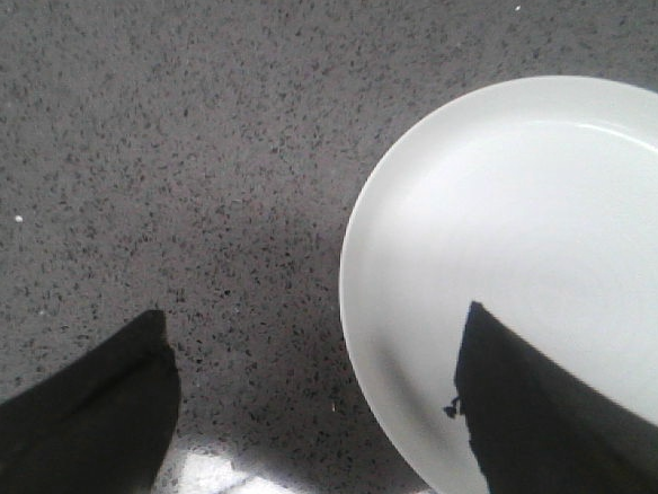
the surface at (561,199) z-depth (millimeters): 241
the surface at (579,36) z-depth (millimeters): 262
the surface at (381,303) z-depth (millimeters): 231
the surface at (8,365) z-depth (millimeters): 233
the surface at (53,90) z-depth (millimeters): 270
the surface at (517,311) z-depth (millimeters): 228
